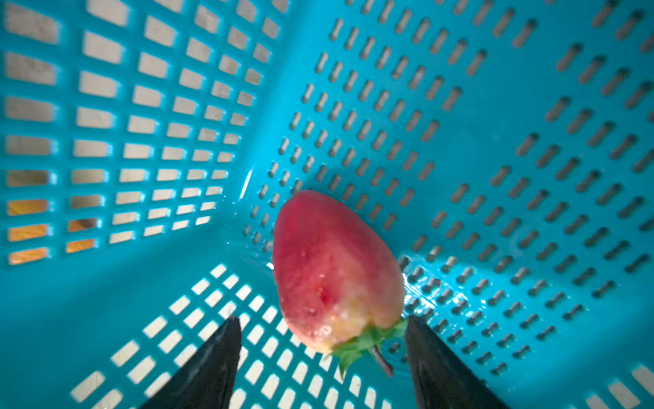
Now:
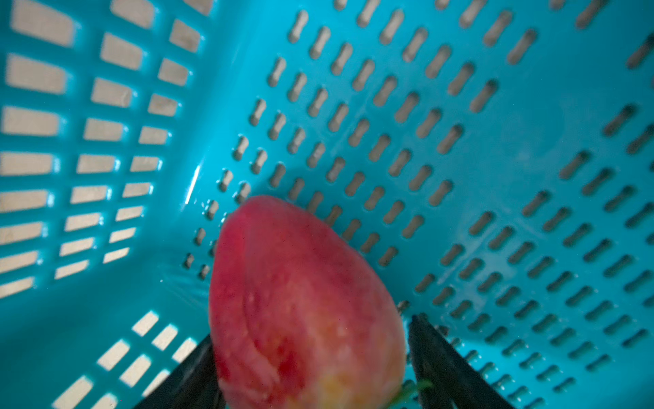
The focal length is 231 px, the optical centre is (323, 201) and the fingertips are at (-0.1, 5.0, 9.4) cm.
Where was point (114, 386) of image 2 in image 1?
[202, 304]
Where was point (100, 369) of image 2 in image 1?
[193, 293]
